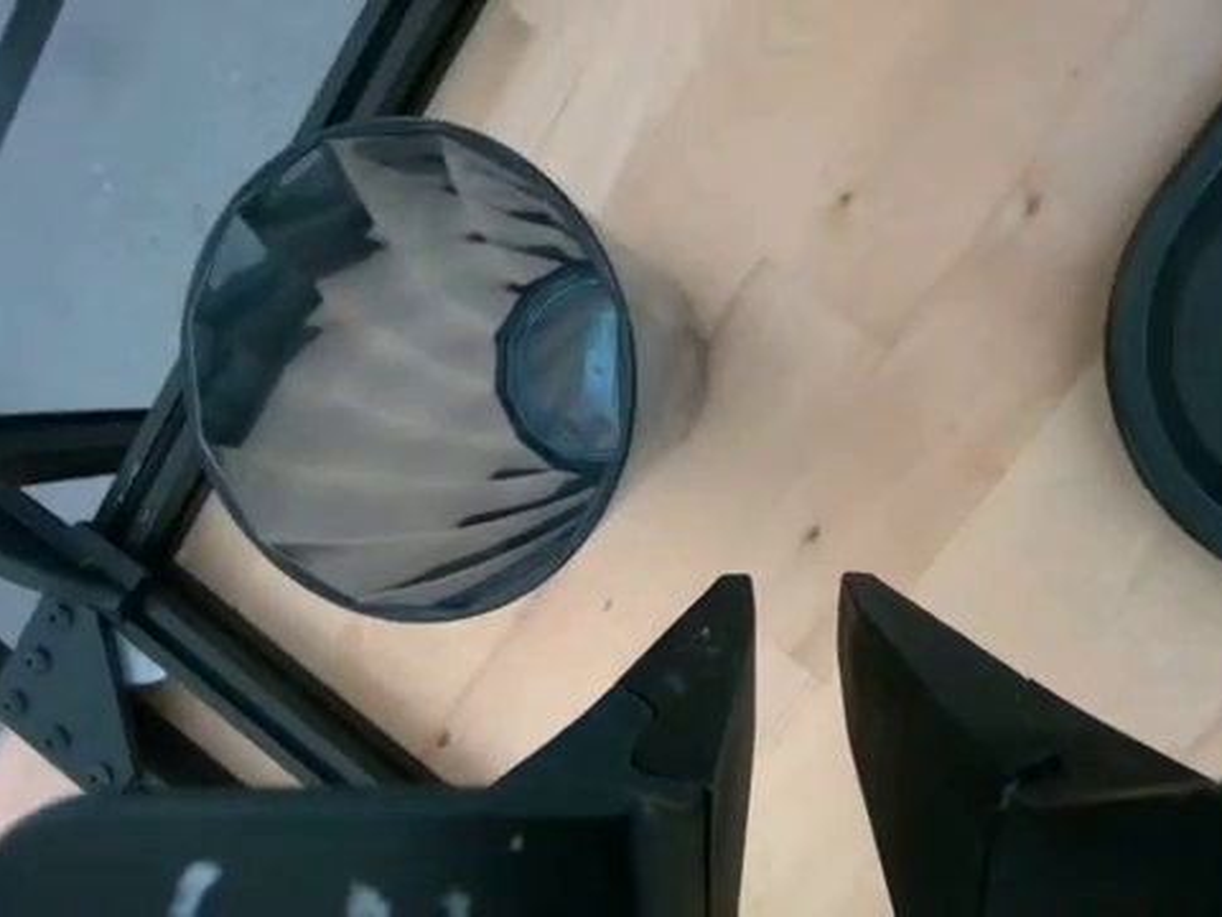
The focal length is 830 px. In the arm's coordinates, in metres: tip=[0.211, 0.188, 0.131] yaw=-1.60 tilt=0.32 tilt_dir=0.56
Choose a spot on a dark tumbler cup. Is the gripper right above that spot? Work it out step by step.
Dark tumbler cup: pixel (495, 398)
Going straight down, the gripper lands at: (859, 492)
Offset right in the image ≈ -0.113 m
Offset up in the image ≈ 0.029 m
Image right, in the arm's axes = (cos(yaw), sin(yaw)) = (cos(-1.60), sin(-1.60)) = (-0.029, -1.000)
Image up, in the arm's axes = (-sin(yaw), cos(yaw)) = (1.000, -0.029)
Move = offset right × image right + offset up × image up = -0.113 × (-0.029, -1.000) + 0.029 × (1.000, -0.029) = (0.032, 0.112) m
New position = tip + move = (0.211, 0.188) + (0.032, 0.112) = (0.243, 0.300) m
Distance to move = √(0.032² + 0.112²) = 0.116 m
Lined up (within 0.02 m)? 0.116 ≥ 0.02, so no
